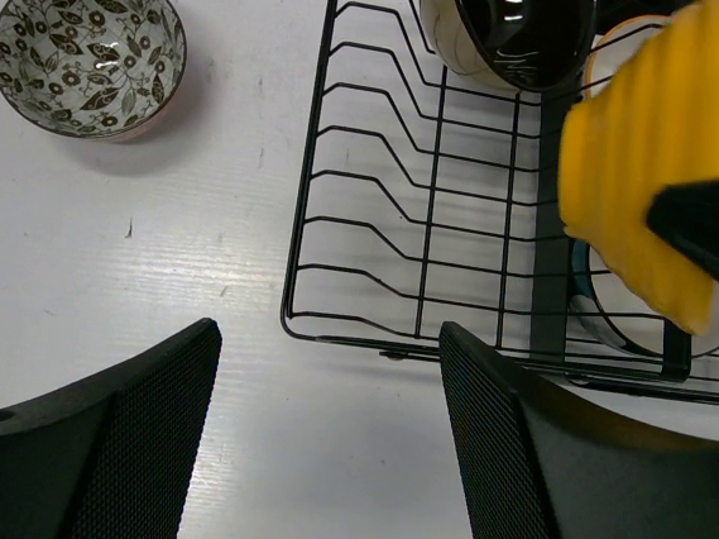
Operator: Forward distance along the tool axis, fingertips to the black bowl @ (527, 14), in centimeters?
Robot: About 22.9 cm.
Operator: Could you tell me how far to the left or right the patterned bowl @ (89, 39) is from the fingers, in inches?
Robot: About 7.1 in to the left, I think.
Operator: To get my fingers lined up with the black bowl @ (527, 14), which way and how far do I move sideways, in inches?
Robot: Should be 4.4 in to the right.
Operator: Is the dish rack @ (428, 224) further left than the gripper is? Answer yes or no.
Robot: No.
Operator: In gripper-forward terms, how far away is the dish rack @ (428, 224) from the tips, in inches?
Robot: The dish rack @ (428, 224) is 7.2 in ahead.
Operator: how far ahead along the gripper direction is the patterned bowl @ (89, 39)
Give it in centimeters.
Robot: 26.4 cm along the approach axis.
